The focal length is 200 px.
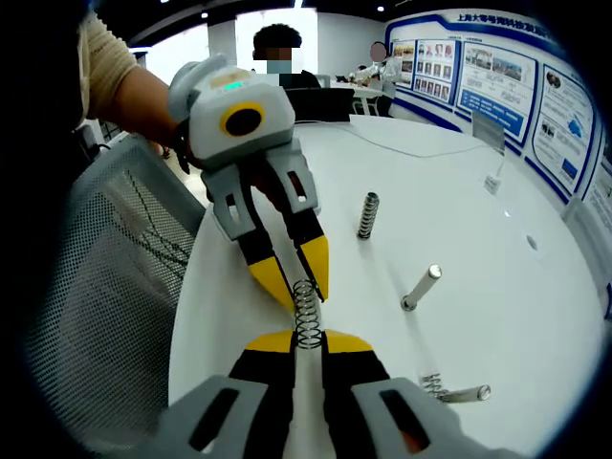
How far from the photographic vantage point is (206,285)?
0.612 ft

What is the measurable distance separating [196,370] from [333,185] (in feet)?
0.977

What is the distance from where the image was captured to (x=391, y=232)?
23.6 cm

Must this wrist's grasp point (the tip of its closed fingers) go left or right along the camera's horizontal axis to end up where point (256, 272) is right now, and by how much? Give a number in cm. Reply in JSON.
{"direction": "left", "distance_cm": 4.0}

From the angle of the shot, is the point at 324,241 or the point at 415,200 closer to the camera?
the point at 324,241

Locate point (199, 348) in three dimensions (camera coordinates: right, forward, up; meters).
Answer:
(-0.098, 0.140, -0.100)

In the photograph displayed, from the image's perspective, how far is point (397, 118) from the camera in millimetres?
3228

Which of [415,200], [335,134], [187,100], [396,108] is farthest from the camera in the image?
[396,108]

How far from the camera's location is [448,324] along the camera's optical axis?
5.93 inches

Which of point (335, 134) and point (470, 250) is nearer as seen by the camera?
point (470, 250)

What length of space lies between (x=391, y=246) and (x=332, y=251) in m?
0.071

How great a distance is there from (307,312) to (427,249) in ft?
0.563

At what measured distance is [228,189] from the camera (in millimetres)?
139

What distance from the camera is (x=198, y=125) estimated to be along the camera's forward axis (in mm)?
94

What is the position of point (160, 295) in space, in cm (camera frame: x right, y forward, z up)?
(-19.1, 19.8, -7.6)

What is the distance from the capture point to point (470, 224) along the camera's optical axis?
248 mm

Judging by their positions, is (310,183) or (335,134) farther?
(335,134)

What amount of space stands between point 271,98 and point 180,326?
20.5cm

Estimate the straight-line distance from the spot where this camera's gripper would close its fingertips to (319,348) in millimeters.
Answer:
37

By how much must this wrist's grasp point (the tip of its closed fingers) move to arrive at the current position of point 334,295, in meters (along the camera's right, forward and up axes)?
(0.019, 0.056, 0.007)

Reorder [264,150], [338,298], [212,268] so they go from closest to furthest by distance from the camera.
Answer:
[264,150]
[338,298]
[212,268]

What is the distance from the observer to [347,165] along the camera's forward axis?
35.4 centimetres

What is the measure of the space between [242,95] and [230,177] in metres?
0.067

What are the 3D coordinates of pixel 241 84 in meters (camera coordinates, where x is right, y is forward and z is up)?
(-0.038, 0.085, 0.086)

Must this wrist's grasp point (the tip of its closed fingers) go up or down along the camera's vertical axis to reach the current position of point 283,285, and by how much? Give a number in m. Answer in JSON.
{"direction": "up", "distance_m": 0.028}

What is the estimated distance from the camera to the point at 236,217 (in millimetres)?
142

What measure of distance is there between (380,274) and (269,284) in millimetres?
117
